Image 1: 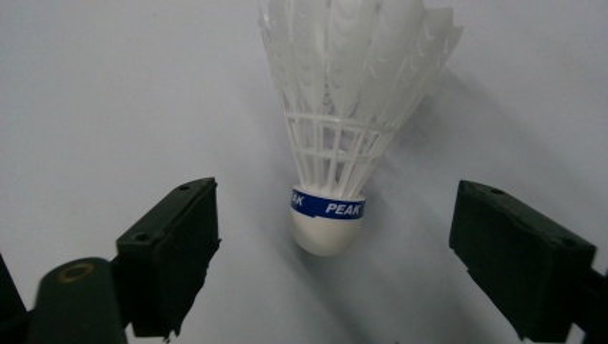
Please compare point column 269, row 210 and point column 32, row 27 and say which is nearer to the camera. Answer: Point column 269, row 210
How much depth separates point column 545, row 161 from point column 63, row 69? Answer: Approximately 5.4 cm
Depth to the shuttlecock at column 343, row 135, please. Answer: Approximately 9.2 cm
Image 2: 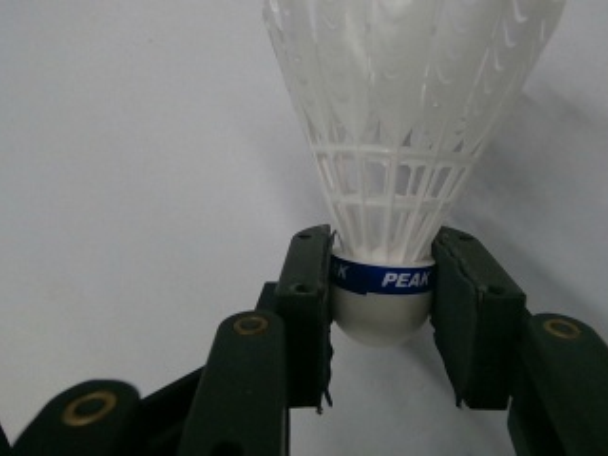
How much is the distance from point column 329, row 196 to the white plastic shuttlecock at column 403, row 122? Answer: Approximately 2.0 cm
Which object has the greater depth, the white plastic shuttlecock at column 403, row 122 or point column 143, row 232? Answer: Point column 143, row 232
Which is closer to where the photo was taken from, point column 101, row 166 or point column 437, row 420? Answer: Point column 437, row 420
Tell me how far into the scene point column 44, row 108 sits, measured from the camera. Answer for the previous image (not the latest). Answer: Approximately 16.1 cm
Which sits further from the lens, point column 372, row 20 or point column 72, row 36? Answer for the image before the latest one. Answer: Point column 72, row 36
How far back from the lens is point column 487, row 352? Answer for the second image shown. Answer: Approximately 6.7 cm
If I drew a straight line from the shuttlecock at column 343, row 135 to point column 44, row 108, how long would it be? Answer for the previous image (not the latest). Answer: Approximately 16.3 cm
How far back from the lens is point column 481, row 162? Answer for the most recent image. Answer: Approximately 11.9 cm
